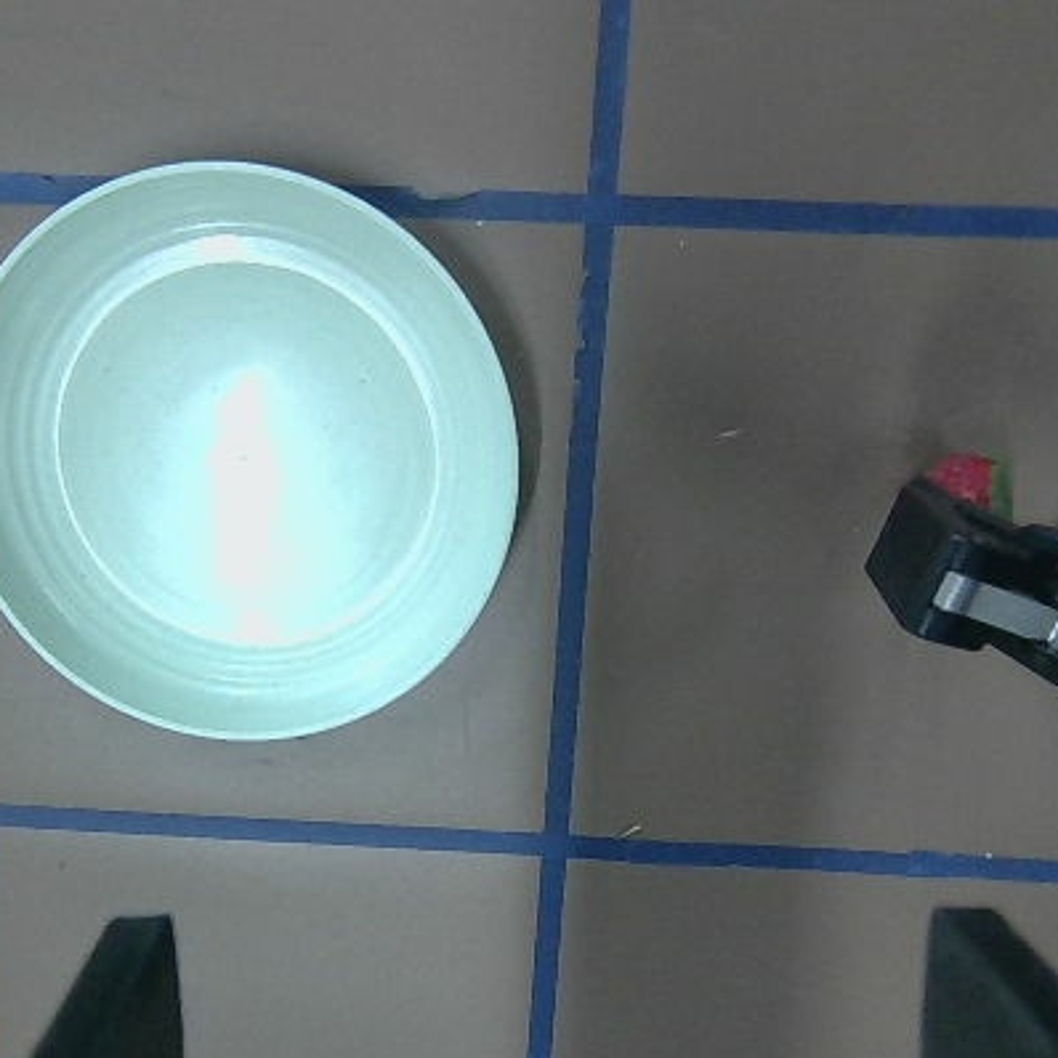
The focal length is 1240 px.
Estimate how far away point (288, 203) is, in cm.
40.2
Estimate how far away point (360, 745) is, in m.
0.478
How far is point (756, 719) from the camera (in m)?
0.467
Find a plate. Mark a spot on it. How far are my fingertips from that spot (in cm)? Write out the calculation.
Where the fingertips would meet: at (549, 935), depth ≈ 15.9 cm
Plate: at (235, 466), depth ≈ 44.2 cm
Forward = object depth − fingertip depth = 44.2 − 15.9 = 28.3 cm
Right of the fingertips ≈ -9.1 cm
Down from the fingertips ≈ -9.8 cm
Distance = √(forward² + right² + down²) = √(28.3² + (-9.1)² + (-9.8)²) = 31.3 cm
